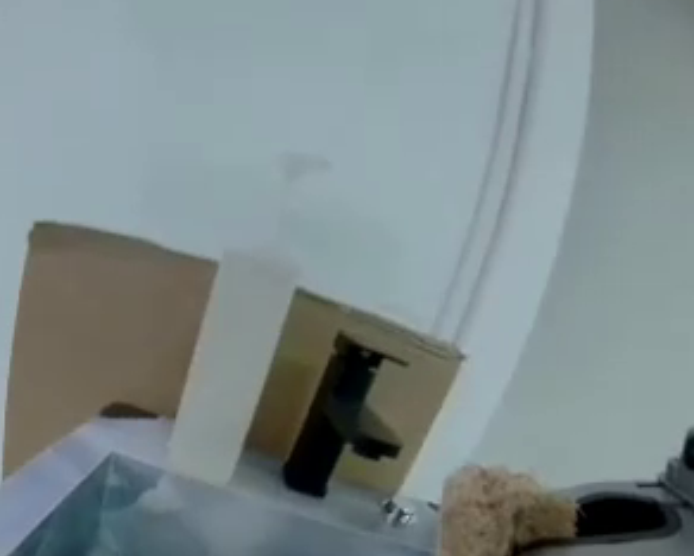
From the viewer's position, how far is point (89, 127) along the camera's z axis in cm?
43.3

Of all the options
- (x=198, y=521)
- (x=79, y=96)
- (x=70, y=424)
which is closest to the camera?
(x=198, y=521)

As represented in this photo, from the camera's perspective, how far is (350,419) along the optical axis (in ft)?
0.91

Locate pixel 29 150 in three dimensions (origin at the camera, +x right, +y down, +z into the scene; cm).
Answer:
(-43.0, -22.9, 41.1)

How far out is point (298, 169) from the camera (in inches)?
13.81

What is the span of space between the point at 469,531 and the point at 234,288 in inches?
9.32

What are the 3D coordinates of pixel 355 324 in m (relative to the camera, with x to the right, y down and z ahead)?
(0.011, 0.056, 0.457)

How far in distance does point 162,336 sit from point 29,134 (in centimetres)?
37.8

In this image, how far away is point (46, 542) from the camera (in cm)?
14.0

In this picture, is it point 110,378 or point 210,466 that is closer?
point 210,466

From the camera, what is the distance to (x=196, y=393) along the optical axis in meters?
0.28

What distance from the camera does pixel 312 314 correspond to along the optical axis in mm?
447

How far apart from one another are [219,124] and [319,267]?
23.0 cm

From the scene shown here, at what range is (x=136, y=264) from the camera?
1.366ft

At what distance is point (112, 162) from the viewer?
0.44 meters

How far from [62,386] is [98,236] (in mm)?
219

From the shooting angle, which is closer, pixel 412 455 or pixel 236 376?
pixel 236 376

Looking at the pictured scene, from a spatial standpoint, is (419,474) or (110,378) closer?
(110,378)

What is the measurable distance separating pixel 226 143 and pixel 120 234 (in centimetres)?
18.3

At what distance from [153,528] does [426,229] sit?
1.629ft

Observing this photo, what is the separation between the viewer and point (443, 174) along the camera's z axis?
528mm

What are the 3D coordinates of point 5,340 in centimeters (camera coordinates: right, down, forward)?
(-49.2, 5.6, 37.3)

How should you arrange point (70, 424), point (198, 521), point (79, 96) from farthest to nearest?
point (79, 96), point (70, 424), point (198, 521)
